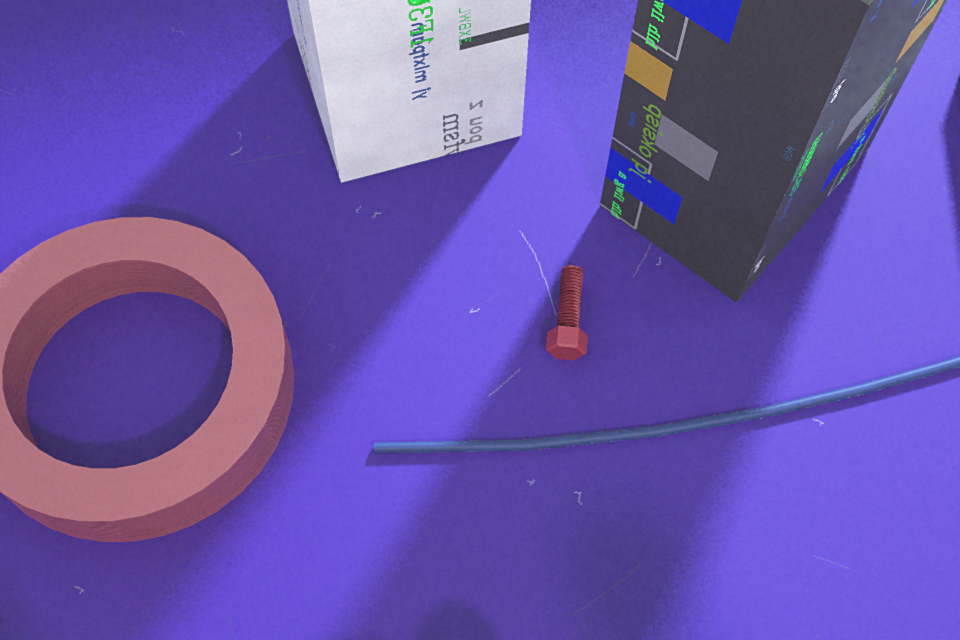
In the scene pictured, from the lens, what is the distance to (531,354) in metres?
0.428

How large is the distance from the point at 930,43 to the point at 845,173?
80 mm

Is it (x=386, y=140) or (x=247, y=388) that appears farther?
(x=386, y=140)

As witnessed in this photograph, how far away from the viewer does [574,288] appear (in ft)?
1.405

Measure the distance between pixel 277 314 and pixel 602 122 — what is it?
6.04 inches

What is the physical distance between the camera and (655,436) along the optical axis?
412 millimetres

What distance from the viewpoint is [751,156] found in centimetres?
36.7

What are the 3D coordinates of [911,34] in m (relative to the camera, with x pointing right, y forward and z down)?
(0.134, 0.374, -0.089)

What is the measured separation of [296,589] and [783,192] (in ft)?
0.656

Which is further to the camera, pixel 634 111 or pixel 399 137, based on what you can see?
pixel 399 137

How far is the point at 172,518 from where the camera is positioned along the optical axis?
1.270ft

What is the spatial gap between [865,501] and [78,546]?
26.3 cm

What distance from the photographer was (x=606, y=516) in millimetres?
402

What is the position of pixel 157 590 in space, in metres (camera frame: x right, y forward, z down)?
(-0.105, 0.390, 0.088)

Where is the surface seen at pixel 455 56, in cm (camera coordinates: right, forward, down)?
(-0.8, 41.1, -9.0)

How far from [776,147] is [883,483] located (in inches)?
5.06

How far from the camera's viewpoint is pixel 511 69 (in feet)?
1.404

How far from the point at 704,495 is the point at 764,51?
0.502ft

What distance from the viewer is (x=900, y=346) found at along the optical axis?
430 mm

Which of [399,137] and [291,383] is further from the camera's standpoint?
[399,137]

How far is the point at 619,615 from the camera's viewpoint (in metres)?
0.387
